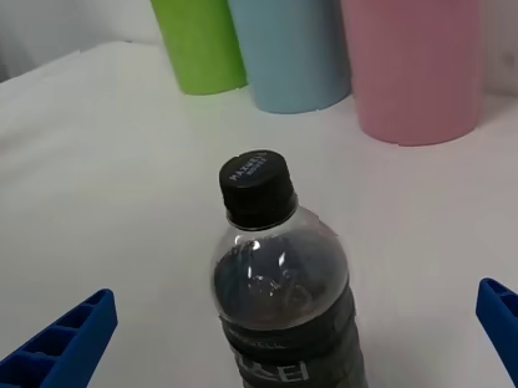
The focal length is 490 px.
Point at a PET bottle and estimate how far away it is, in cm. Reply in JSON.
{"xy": [290, 320], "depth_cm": 21.5}
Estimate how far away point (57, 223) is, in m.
0.53
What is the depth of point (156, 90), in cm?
84.6
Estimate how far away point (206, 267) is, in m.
0.43
